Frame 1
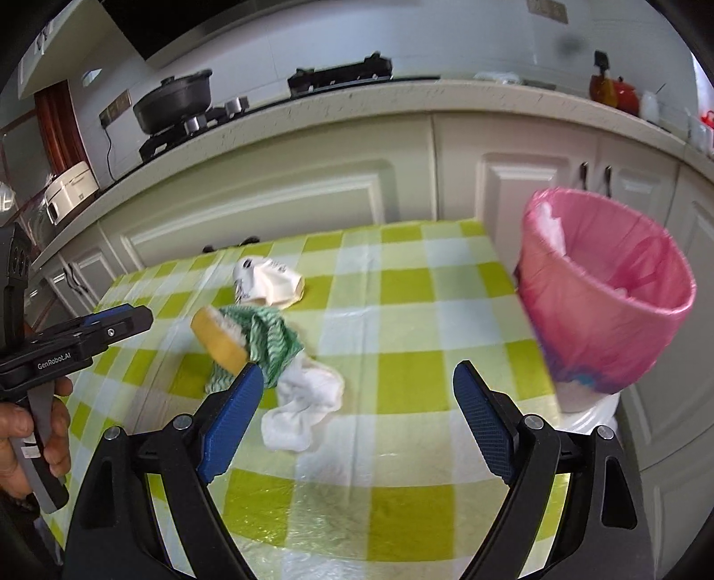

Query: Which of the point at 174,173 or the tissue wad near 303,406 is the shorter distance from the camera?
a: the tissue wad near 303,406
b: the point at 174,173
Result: a: the tissue wad near 303,406
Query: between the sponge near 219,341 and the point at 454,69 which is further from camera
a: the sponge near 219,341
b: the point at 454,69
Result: b: the point at 454,69
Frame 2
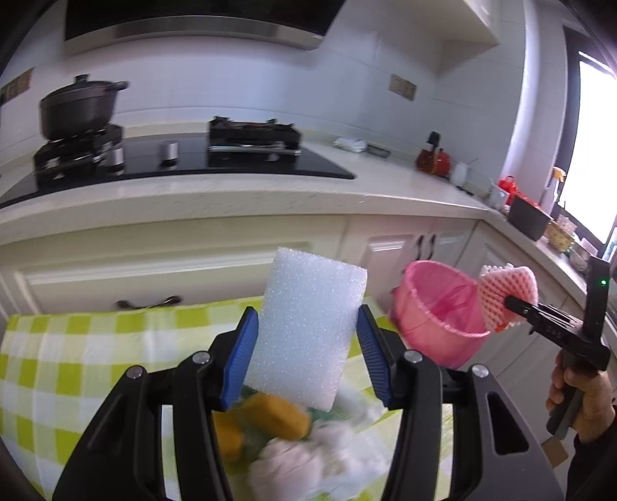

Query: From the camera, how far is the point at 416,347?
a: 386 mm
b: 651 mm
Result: a: 386 mm
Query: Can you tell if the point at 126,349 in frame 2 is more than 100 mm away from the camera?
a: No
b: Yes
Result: b: Yes
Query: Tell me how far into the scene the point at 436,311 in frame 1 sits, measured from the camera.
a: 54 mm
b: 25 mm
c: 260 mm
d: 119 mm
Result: c: 260 mm
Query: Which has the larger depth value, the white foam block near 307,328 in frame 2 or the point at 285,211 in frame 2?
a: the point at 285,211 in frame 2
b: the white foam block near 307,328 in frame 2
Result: a: the point at 285,211 in frame 2
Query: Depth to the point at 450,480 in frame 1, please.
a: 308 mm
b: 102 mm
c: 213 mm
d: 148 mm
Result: d: 148 mm
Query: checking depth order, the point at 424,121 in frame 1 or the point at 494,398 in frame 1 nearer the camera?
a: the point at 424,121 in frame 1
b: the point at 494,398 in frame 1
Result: b: the point at 494,398 in frame 1
